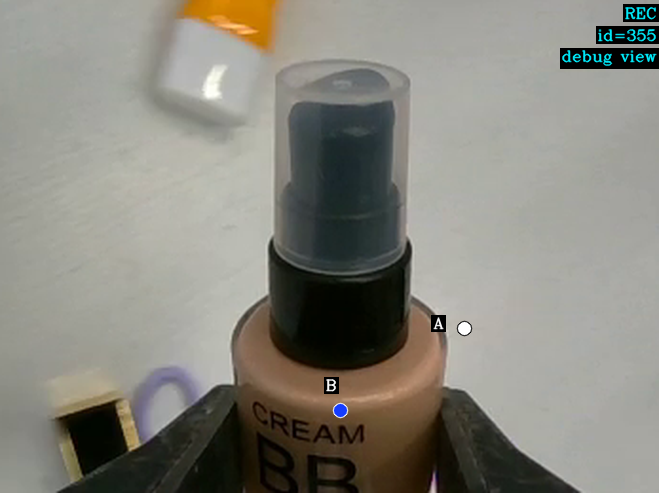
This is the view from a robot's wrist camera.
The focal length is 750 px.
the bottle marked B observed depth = 4.4 in
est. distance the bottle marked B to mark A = 8.6 in
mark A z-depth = 12.8 in
